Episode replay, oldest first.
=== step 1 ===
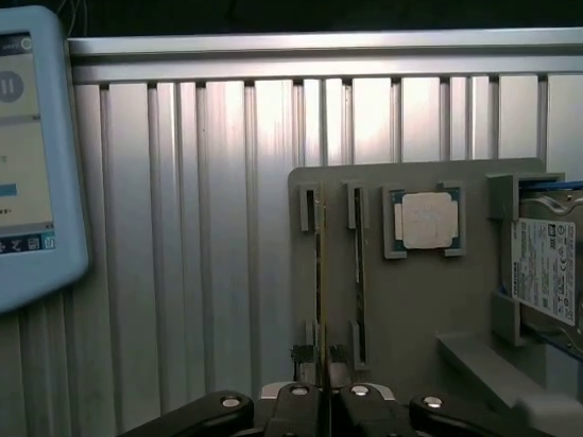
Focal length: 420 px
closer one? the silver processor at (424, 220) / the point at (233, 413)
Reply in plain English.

The point at (233, 413) is closer.

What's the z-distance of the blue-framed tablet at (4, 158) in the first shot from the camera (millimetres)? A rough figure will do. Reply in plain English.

I'd estimate 317 millimeters.

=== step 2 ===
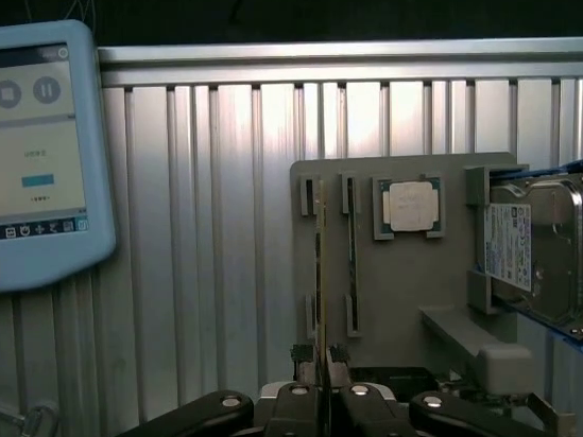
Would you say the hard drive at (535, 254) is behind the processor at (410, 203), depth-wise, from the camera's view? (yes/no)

No

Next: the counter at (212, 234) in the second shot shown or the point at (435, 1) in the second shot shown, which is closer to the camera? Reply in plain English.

Going with the counter at (212, 234) in the second shot shown.

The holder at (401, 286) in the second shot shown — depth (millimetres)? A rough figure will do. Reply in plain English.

384 millimeters, roughly.

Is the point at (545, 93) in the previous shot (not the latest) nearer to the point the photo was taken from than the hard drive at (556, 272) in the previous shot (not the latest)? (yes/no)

No

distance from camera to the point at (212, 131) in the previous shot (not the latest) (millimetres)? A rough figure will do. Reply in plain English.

The depth is 346 millimeters.

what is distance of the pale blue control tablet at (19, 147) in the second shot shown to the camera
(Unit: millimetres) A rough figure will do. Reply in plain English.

Approximately 366 millimeters.

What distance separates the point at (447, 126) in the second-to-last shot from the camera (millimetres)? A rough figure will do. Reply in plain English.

343 millimeters.

